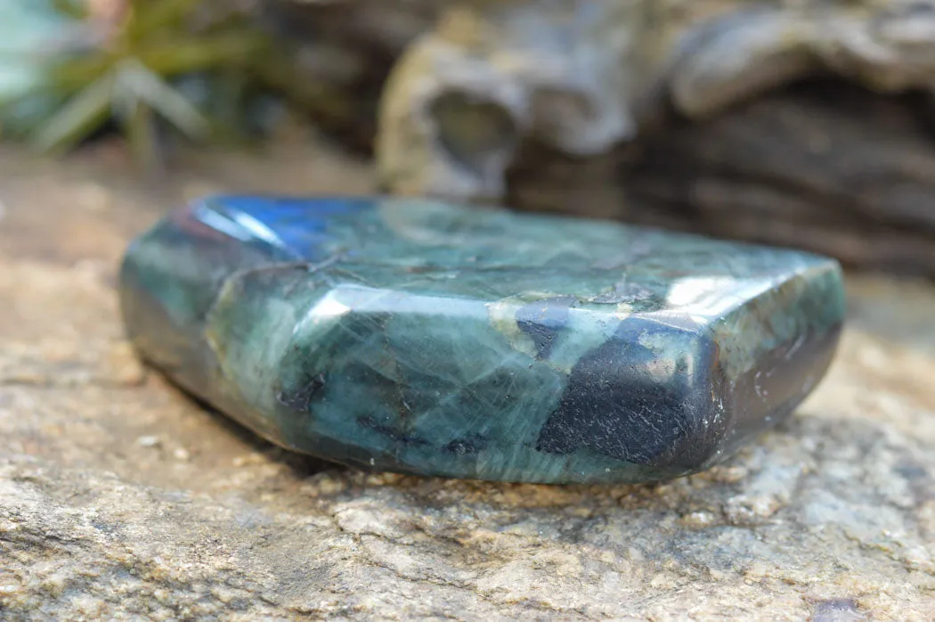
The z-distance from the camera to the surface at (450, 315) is 15 centimetres.
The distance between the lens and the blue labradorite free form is 15 centimetres.
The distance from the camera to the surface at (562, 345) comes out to 15 centimetres.
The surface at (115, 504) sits 15 centimetres from the camera.
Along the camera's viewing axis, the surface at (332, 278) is 15 centimetres out.
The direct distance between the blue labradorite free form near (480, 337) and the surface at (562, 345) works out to 1 centimetre.
